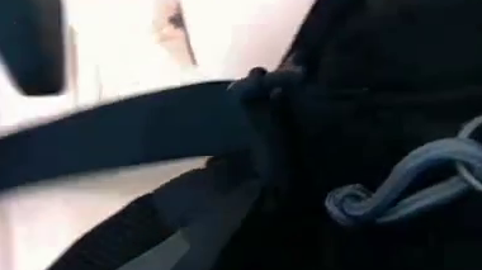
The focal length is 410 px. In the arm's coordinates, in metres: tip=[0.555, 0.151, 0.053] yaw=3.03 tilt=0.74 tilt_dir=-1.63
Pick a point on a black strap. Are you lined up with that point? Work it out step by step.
Black strap: pixel (159, 122)
Where the gripper would land, going straight down: (333, 233)
Error right in the picture ≈ -0.060 m
Error up in the picture ≈ 0.033 m
Picture right, in the arm's axes = (cos(yaw), sin(yaw)) = (cos(3.03), sin(3.03)) = (-0.994, 0.111)
Picture up, in the arm's axes = (-sin(yaw), cos(yaw)) = (-0.111, -0.994)
Move = error right × picture right + error up × picture up = -0.060 × (-0.994, 0.111) + 0.033 × (-0.111, -0.994) = (0.056, -0.039) m
Goal = tip + move = (0.555, 0.151) + (0.056, -0.039) = (0.611, 0.112) m
Length of the move = √(0.056² + (-0.039)²) = 0.068 m
Lined up (within 0.02 m)? 0.068 ≥ 0.02, so no
